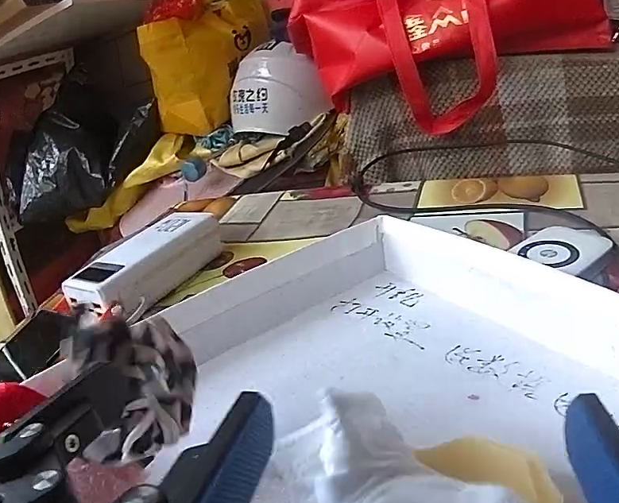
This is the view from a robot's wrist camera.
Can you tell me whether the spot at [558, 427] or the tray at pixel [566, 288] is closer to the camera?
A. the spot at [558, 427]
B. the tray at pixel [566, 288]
A
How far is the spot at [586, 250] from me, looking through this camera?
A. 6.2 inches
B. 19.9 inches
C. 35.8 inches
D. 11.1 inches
D
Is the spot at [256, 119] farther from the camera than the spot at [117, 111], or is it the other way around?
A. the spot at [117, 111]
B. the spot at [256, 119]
A
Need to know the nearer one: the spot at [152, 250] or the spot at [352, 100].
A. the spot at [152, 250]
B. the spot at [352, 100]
A
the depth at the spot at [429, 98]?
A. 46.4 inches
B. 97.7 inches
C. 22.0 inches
C
